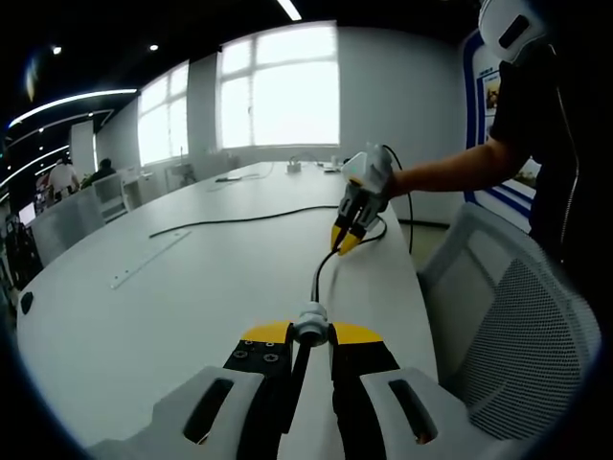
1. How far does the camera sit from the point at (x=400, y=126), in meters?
1.946 meters
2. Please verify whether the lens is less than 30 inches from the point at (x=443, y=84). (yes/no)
No
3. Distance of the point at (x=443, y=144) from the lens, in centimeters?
185.2 centimeters
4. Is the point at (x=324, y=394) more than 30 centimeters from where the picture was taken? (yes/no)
No
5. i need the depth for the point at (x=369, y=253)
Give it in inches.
16.4 inches
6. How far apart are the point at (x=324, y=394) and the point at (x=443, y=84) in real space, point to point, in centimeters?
279.4 centimeters
